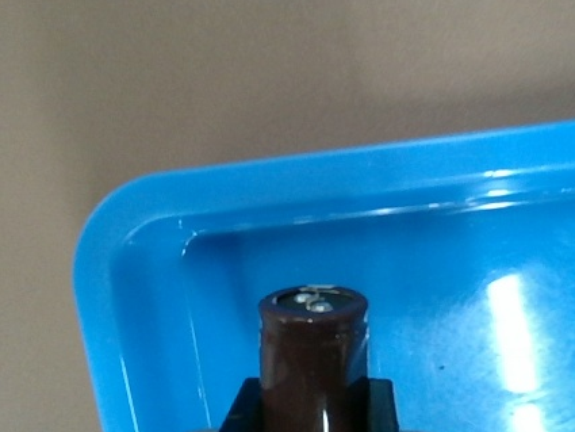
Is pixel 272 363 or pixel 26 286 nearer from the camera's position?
pixel 272 363

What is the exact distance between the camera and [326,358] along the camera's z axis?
127mm

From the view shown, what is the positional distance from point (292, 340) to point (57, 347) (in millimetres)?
129

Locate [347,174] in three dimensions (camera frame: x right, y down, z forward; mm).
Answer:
(17, -12, 149)

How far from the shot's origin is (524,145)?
0.136 meters

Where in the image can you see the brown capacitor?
(314, 400)

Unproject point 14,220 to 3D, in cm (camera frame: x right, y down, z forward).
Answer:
(-10.3, 0.2, 21.2)

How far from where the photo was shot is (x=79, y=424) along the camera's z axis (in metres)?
0.220

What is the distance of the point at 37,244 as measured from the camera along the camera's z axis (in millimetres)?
212

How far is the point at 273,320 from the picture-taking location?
5.15 inches

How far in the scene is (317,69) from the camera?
17.9 cm

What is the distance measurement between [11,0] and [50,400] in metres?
0.152

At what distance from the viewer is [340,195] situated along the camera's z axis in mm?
150

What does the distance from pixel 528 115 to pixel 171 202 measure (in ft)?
0.385

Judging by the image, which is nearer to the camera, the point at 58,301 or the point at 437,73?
the point at 437,73

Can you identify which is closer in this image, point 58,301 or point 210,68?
point 210,68

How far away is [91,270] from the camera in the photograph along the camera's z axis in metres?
0.172

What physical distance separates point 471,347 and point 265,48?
0.126m
